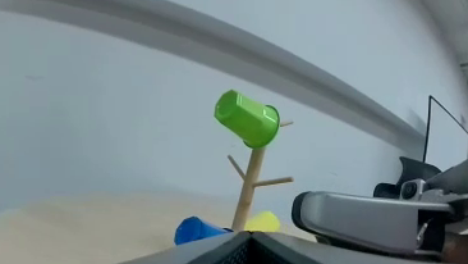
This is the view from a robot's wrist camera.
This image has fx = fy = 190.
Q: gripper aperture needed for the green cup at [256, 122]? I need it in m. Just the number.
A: 0.053
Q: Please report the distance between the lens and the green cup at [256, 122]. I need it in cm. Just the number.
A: 25.9
